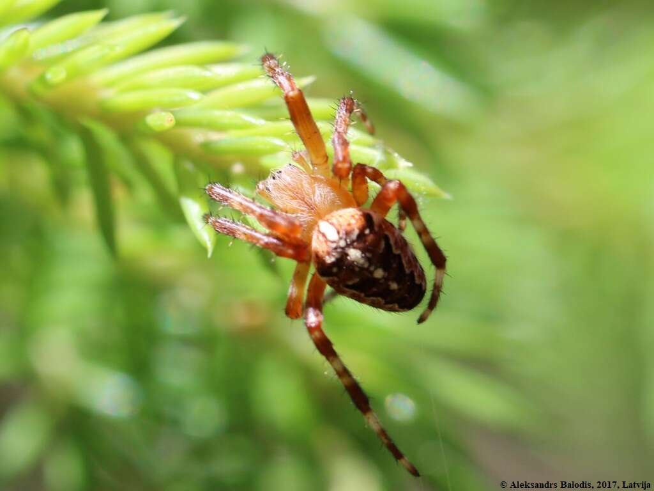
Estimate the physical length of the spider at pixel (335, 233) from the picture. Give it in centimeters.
2.4 cm

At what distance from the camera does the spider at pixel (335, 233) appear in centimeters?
5.8 cm

